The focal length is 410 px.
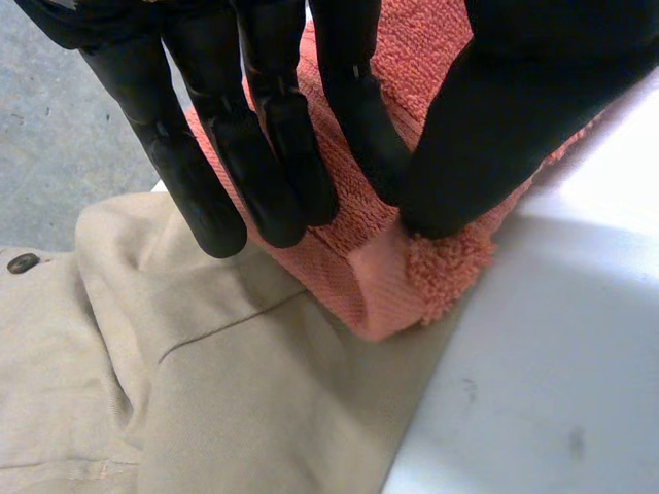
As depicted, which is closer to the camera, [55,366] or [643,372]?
[643,372]

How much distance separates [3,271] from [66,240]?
351mm

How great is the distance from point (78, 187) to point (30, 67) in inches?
5.85

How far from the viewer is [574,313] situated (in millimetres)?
93

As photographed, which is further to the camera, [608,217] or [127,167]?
[127,167]

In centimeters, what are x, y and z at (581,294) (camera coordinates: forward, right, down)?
(9.5, 5.9, 1.1)

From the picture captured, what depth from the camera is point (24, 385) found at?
0.526 feet

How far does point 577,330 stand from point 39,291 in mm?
229

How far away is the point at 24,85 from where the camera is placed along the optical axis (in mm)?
482

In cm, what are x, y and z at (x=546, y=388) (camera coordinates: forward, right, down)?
(8.7, 4.7, 3.0)

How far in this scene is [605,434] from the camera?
0.255ft

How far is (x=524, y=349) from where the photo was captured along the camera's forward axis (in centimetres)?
9.4

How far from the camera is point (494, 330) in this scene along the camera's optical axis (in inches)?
3.97

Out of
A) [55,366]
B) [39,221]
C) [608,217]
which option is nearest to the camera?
[608,217]

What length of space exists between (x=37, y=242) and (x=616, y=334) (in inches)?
24.58

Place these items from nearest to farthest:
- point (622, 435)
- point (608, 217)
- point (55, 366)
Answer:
point (622, 435) < point (608, 217) < point (55, 366)

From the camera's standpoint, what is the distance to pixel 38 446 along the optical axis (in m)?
0.141

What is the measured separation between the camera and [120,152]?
550 mm

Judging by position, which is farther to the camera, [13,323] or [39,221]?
[39,221]

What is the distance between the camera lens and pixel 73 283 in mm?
194

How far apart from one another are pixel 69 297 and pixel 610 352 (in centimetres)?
20.8

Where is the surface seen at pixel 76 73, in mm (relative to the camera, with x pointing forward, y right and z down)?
(505, -320, -224)

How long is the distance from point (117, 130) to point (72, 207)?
0.120 meters
